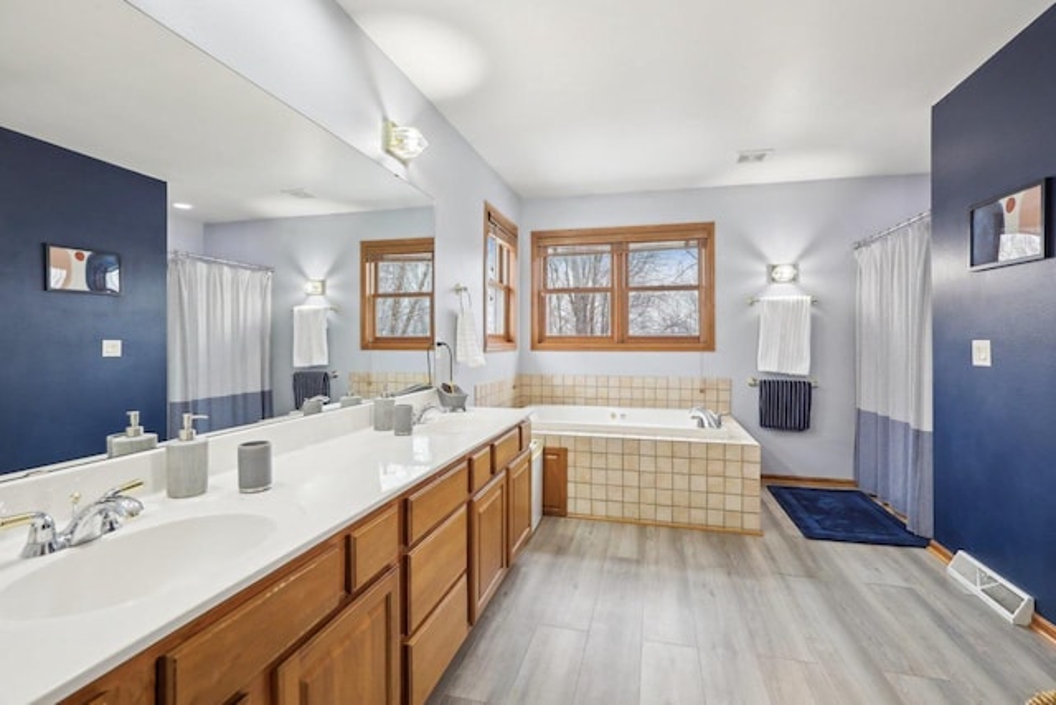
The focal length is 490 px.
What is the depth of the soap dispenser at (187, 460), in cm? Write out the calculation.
Edges: (186, 412), (186, 498)
Real size ≈ 21.6 cm
Size in pixels = 498 - 412 = 86 px
Distance from the camera = focal length · real size / size in pixels = 490 · 21.6 / 86 = 123.1 cm
